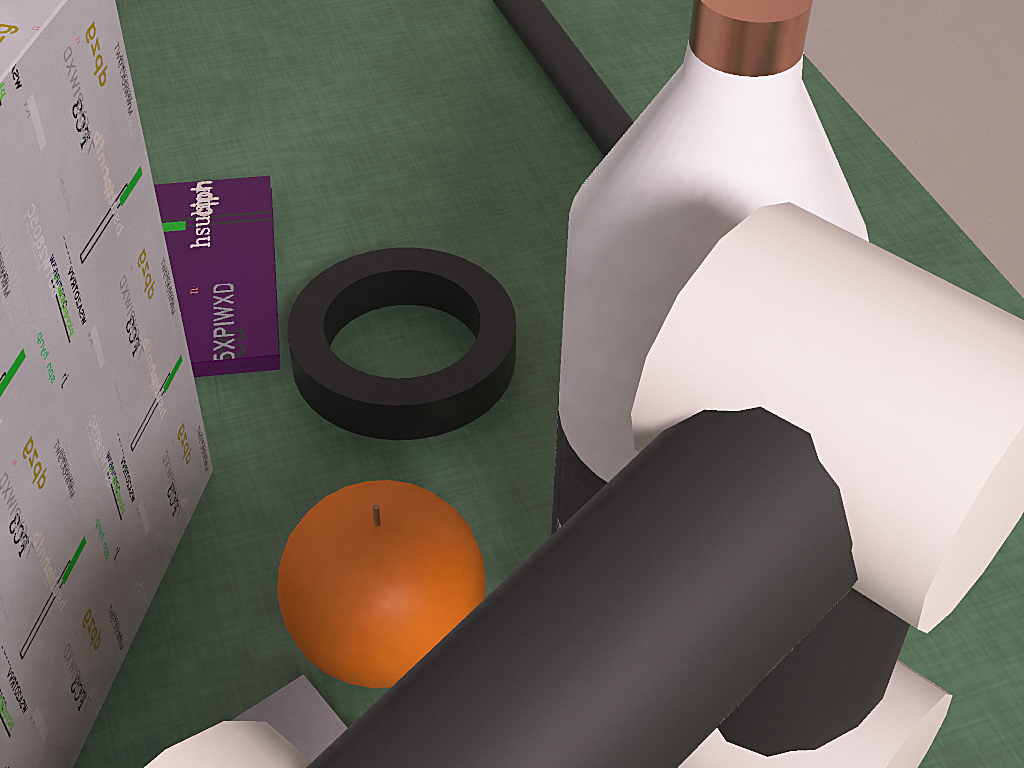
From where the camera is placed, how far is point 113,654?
57.4 centimetres

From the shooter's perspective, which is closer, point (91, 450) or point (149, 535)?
point (91, 450)

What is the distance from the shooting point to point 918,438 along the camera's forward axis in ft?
0.906

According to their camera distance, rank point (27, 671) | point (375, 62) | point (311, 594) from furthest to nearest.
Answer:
point (375, 62) > point (311, 594) > point (27, 671)

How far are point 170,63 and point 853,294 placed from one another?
679 mm

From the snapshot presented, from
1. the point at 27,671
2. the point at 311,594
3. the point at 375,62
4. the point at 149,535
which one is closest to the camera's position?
the point at 27,671

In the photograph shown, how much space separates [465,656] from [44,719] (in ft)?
0.971

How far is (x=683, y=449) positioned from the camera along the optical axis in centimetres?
29.4

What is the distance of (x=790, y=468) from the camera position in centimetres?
28.5

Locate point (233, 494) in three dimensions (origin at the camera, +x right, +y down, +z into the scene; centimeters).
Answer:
(-12.6, 5.0, 64.8)

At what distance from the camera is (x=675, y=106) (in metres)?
0.383

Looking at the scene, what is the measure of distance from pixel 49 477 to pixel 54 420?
2.0 cm

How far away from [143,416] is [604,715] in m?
0.340

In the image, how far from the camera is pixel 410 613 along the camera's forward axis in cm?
53.1

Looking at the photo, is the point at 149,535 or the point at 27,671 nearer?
the point at 27,671

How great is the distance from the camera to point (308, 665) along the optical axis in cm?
58.7

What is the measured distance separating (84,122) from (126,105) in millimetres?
32

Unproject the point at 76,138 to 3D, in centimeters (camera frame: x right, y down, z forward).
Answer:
(-14.3, -8.1, 47.0)

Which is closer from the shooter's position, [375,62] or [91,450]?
[91,450]

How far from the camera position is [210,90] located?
866 mm

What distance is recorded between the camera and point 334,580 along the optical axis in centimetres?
53.2

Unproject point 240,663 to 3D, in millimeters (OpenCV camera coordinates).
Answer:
(-111, 114, 587)

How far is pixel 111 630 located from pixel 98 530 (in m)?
0.051
